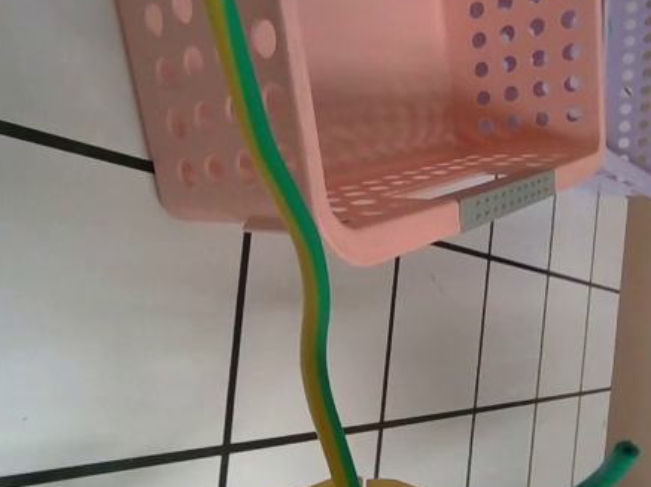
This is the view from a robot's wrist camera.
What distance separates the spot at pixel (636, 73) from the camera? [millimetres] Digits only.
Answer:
506
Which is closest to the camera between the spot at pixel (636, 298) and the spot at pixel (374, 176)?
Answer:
spot at pixel (374, 176)
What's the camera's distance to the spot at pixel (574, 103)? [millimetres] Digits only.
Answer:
284
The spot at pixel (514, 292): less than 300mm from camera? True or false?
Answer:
False
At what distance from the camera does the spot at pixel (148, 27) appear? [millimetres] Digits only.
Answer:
180
